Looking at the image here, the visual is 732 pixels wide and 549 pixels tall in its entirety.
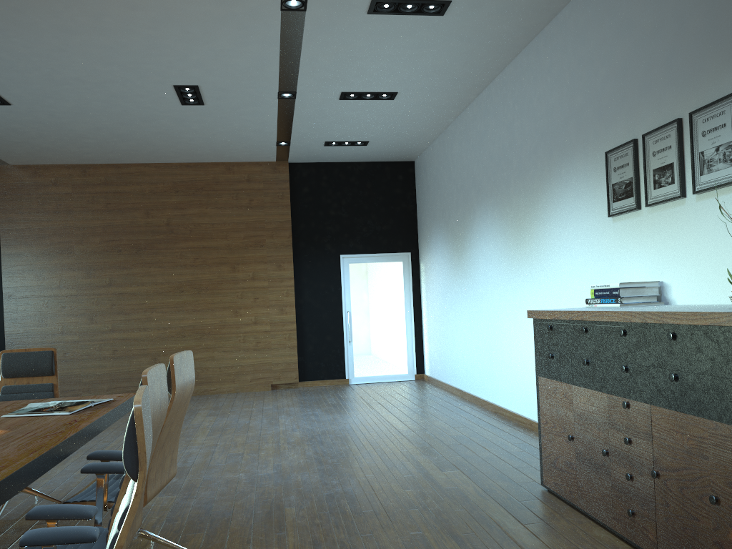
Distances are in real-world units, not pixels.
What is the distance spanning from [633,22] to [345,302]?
271 inches

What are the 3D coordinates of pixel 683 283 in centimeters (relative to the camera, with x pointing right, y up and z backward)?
(196, 13, -392)

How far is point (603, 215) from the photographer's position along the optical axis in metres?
4.81

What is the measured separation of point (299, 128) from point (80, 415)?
585 centimetres

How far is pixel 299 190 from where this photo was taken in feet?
34.3

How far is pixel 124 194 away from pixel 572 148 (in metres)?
7.25

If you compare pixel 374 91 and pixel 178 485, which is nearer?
pixel 178 485

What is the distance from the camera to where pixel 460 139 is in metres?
8.19

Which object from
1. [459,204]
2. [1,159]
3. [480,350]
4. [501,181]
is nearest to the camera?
[501,181]

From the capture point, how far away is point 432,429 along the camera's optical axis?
258 inches

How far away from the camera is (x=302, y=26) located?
540 centimetres

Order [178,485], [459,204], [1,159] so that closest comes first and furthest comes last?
1. [178,485]
2. [459,204]
3. [1,159]

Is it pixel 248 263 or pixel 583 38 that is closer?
pixel 583 38

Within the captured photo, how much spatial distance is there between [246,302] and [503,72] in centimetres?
546

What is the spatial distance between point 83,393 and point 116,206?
2.96m

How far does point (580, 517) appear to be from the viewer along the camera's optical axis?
378cm

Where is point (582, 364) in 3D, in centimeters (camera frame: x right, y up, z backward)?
(127, -35, -372)

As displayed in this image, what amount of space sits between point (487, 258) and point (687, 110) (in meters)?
3.69

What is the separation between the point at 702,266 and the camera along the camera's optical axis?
3.74 m

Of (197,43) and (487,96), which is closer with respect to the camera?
(197,43)

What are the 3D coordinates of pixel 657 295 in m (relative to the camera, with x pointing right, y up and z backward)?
(1.89, 0.05, -4.11)

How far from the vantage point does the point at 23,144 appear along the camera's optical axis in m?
8.58

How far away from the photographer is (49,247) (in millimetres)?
9775
